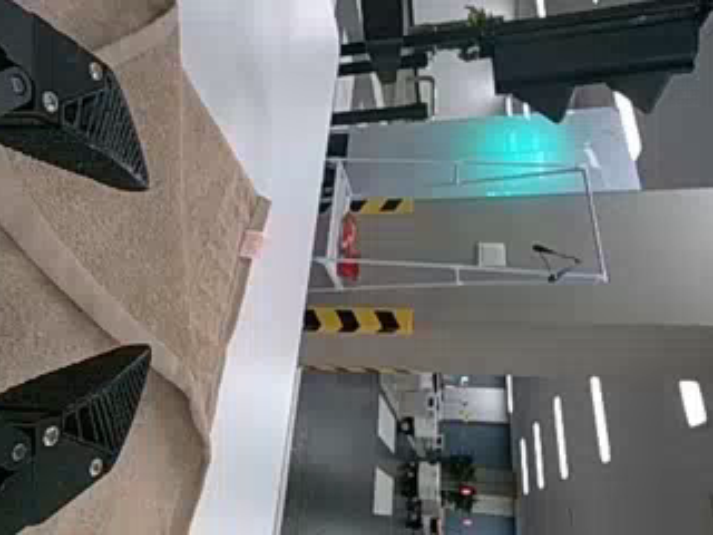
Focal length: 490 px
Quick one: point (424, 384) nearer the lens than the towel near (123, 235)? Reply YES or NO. NO
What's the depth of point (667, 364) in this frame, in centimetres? roughly 241.7 centimetres
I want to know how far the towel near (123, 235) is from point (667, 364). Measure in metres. roughly 2.745 metres
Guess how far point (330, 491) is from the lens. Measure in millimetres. roughly 3972 millimetres
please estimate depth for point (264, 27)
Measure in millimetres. roughly 500 millimetres
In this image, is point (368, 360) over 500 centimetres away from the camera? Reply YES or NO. NO
